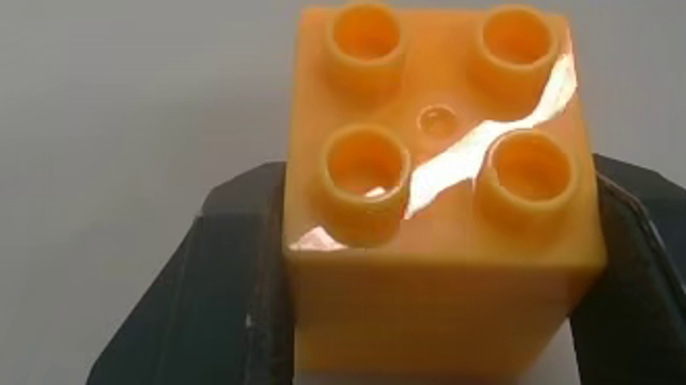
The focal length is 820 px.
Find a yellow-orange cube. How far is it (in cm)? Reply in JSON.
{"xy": [442, 224], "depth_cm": 8.2}
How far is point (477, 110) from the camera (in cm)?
8.9
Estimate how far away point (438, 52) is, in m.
0.093
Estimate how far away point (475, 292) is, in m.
0.086
